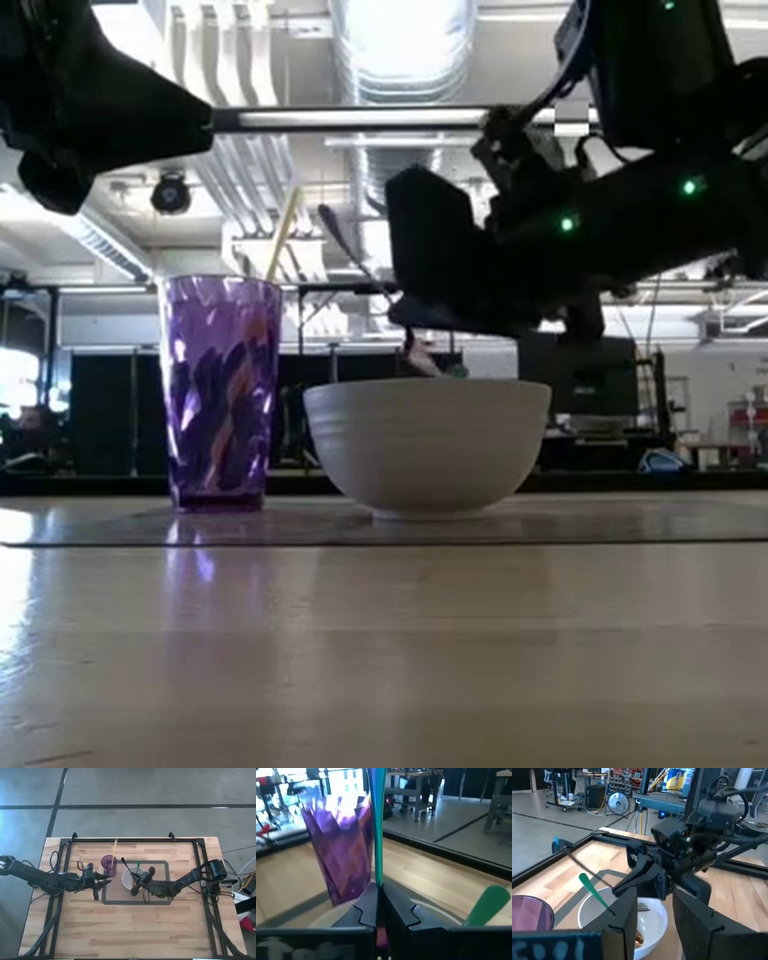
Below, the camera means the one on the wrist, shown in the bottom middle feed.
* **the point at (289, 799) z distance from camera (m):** 3.37
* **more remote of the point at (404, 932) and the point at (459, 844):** point at (459, 844)
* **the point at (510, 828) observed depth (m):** 2.80
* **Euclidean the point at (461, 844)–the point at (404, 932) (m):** 2.53
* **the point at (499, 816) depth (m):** 2.65
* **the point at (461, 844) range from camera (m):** 2.37
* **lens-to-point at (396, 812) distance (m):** 3.57
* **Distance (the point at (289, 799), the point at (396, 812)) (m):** 2.24
